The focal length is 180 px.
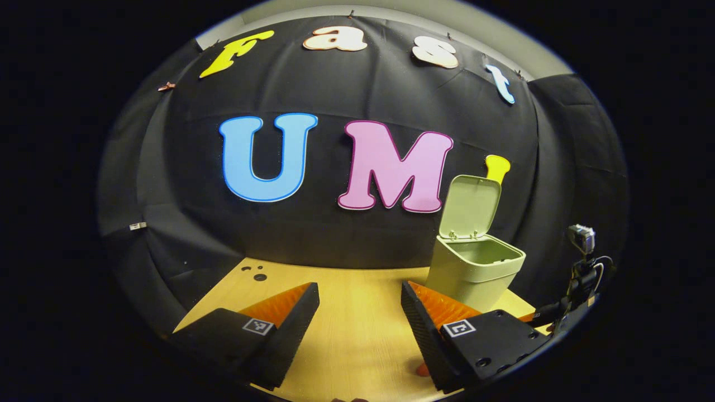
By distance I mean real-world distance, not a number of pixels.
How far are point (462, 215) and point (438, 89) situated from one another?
0.511 m

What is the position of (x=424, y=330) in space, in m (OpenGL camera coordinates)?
(0.037, -0.081, -0.073)

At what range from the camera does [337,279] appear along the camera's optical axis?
0.611 meters

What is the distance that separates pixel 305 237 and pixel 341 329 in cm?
35.7

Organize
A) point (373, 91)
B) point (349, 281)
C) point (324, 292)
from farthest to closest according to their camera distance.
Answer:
point (349, 281)
point (324, 292)
point (373, 91)

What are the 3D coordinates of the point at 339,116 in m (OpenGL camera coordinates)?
(-0.055, 0.292, -0.459)

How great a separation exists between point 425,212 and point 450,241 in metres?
0.159

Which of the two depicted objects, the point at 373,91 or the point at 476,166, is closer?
the point at 373,91

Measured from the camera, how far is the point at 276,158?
0.464 metres

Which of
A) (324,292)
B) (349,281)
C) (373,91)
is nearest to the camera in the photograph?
(373,91)

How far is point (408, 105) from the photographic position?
47.4 centimetres

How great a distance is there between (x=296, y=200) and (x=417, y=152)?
0.411 meters

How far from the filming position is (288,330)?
2.67 inches

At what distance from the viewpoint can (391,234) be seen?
610mm

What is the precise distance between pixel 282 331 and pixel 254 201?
0.527 metres

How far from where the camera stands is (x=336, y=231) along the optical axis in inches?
22.90

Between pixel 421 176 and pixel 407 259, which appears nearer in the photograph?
pixel 421 176

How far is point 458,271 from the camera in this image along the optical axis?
320 mm

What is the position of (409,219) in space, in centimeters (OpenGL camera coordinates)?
(17.4, -5.3, -59.2)

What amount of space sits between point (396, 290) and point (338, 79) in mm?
828

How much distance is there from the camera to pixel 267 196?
0.491 metres

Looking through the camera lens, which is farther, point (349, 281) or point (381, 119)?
point (349, 281)

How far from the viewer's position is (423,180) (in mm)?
546
